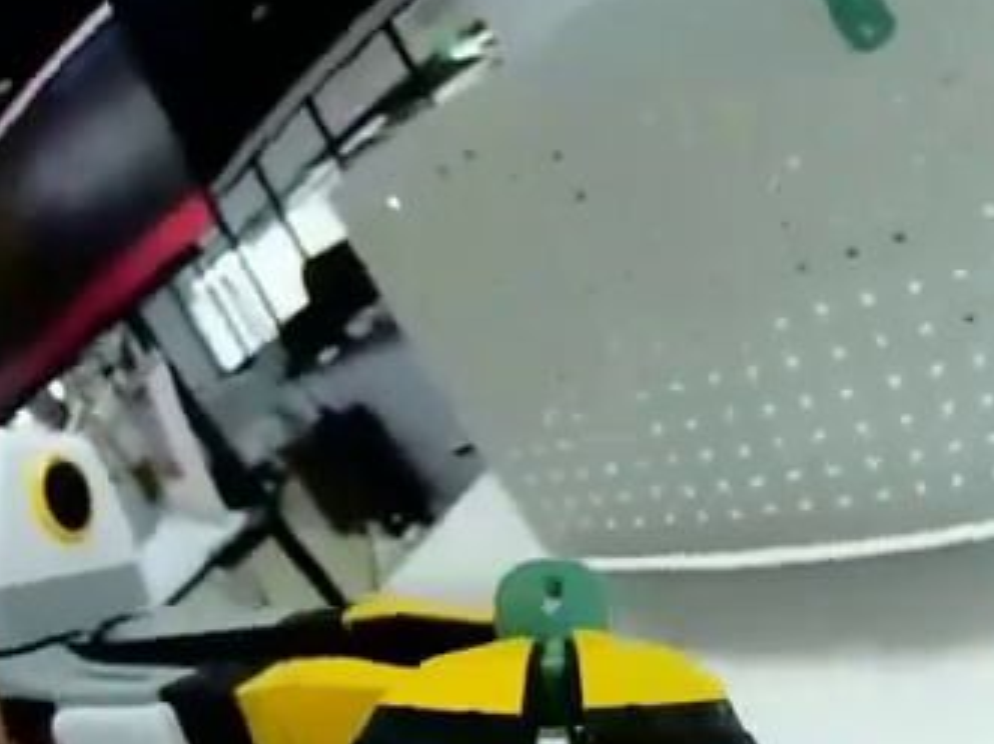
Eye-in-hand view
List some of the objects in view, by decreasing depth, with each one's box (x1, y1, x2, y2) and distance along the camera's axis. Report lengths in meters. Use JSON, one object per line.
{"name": "black office chair", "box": [279, 243, 381, 375], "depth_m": 2.938}
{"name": "black office chair", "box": [282, 405, 432, 537], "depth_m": 2.647}
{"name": "green oval object", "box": [495, 558, 610, 642], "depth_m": 0.128}

